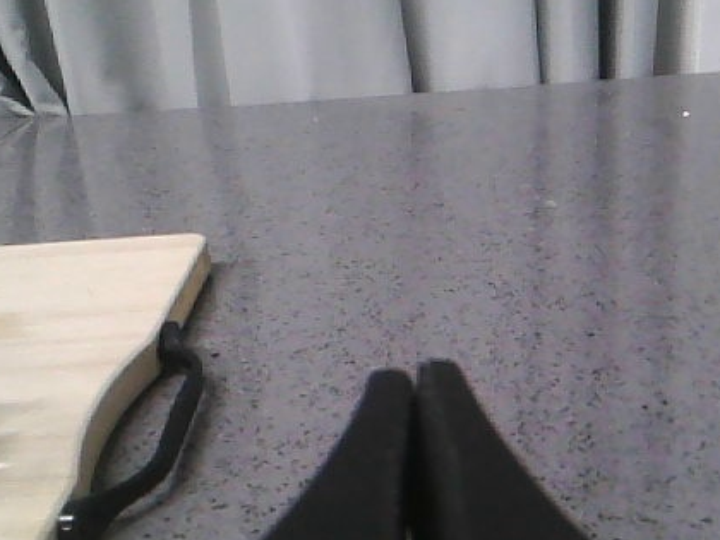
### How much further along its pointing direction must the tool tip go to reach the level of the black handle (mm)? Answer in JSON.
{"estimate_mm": 86}

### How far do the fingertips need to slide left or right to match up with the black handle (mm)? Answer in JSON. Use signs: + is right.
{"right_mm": -90}

